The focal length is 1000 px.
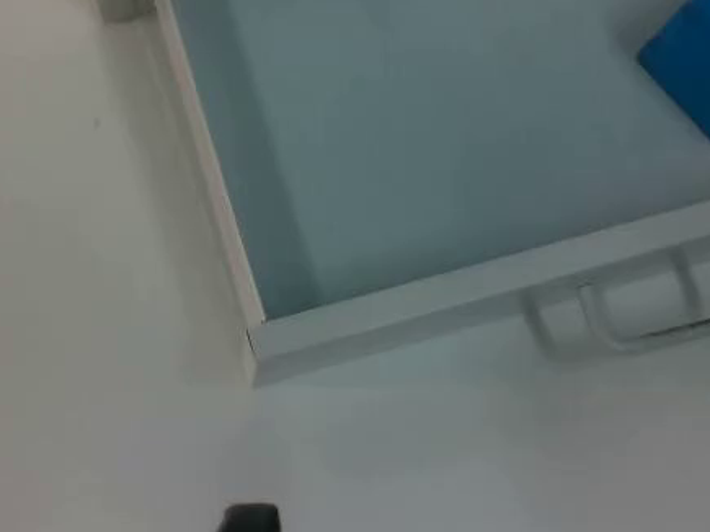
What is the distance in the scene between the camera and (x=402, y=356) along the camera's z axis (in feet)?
1.261

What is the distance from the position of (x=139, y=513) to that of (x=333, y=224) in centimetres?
13.4

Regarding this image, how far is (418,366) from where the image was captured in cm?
38.4

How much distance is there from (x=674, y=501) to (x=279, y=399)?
15.0 centimetres

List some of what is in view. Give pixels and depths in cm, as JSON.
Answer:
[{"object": "handle", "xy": [668, 310], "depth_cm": 40.2}, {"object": "drawer", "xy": [464, 291], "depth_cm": 32.8}]

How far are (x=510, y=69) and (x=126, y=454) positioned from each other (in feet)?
0.736

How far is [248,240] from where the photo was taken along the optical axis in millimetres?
394

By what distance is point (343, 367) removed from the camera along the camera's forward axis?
38.1 centimetres

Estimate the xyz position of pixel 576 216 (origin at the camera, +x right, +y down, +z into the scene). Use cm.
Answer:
(8.9, -2.0, 41.1)

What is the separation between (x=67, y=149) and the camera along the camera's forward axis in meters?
0.402

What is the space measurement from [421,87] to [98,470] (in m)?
0.203

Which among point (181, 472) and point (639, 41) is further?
point (639, 41)

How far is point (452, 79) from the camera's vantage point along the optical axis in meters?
0.428

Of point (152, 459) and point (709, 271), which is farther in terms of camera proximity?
point (709, 271)

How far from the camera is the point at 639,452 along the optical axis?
1.248 feet

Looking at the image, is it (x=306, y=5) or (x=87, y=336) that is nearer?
(x=87, y=336)

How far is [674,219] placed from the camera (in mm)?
342

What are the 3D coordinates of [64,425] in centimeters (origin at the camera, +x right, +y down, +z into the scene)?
(-10.7, 5.8, 36.3)
